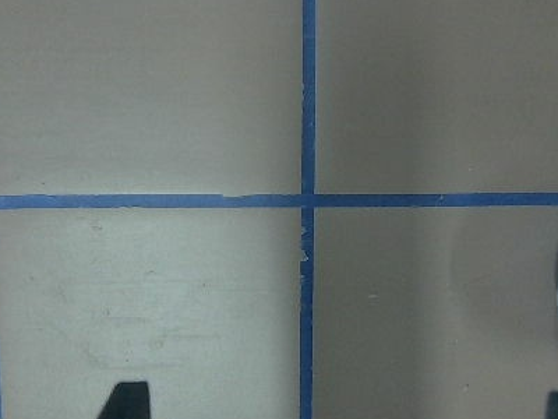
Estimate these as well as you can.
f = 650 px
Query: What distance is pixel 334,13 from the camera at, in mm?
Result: 470 millimeters
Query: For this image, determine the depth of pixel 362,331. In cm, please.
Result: 50.3 centimeters
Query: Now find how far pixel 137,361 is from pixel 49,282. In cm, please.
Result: 9.0 centimeters
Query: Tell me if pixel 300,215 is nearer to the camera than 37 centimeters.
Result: no
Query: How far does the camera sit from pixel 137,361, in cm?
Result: 50.0 centimeters
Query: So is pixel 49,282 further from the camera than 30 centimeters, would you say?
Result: yes
